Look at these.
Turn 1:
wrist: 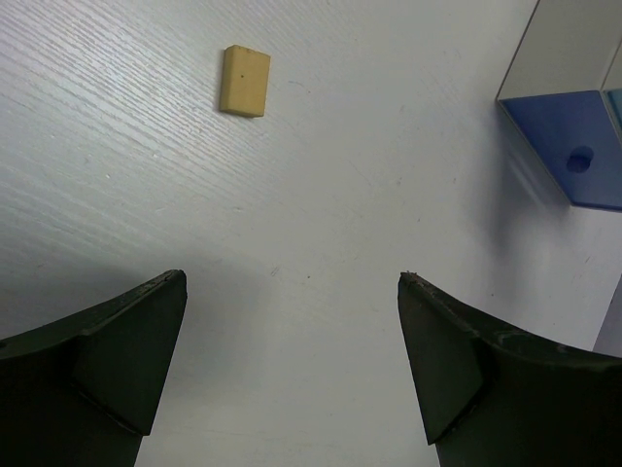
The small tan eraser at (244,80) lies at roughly 20 centimeters from the camera.
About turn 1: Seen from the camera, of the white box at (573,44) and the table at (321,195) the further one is the white box.
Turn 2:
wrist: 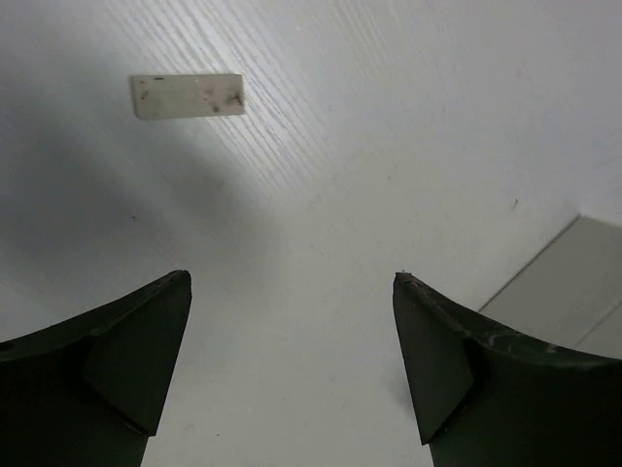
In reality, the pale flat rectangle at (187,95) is 2 centimeters wide.
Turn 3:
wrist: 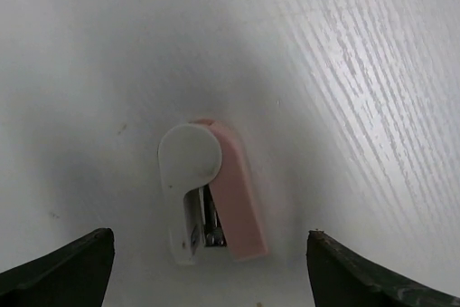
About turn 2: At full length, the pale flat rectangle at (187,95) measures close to 6 centimeters.
